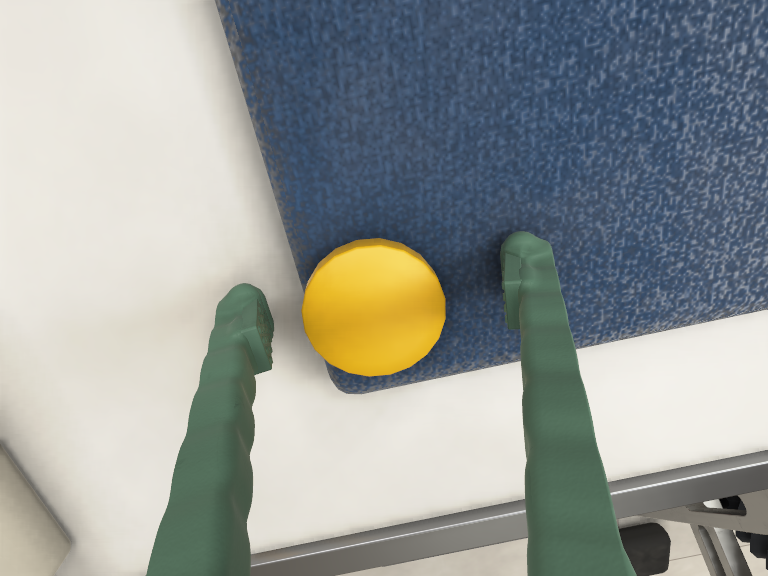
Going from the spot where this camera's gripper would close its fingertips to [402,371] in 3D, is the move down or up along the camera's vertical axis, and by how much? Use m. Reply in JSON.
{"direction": "down", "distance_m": 0.039}

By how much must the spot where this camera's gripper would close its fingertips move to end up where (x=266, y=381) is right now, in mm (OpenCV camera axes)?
(-61, 50, 41)

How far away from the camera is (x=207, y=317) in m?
0.199

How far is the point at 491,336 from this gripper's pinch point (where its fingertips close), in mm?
53

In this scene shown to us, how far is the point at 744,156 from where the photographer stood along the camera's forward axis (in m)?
0.158

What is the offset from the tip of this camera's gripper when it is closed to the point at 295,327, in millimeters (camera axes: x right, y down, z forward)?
(-44, 21, 31)

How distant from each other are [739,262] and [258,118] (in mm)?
204

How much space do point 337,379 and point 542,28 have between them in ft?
0.515

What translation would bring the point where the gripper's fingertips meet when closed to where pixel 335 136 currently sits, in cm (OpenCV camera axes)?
(-1.7, -5.2, -2.7)

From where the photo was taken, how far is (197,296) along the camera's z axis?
0.195 metres

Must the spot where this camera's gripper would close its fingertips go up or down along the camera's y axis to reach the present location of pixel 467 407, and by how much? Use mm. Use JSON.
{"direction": "down", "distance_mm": 68}

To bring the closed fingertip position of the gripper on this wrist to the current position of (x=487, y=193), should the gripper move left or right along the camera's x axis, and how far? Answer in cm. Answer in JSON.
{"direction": "right", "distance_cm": 4.0}

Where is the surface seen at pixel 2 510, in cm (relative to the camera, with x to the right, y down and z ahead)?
(-19.5, 11.4, 21.0)

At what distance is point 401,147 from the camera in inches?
5.88

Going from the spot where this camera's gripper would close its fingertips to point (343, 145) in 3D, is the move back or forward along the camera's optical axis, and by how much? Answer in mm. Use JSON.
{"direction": "back", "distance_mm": 26}

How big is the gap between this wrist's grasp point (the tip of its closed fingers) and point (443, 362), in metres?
0.046

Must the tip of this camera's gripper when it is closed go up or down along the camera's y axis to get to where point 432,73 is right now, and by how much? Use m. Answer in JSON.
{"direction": "up", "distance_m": 0.072}

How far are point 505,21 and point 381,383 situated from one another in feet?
0.484

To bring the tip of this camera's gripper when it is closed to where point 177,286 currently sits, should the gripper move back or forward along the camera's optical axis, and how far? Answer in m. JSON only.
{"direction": "forward", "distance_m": 0.019}

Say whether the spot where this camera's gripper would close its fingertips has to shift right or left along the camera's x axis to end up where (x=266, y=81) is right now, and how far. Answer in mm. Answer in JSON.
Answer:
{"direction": "left", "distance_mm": 39}
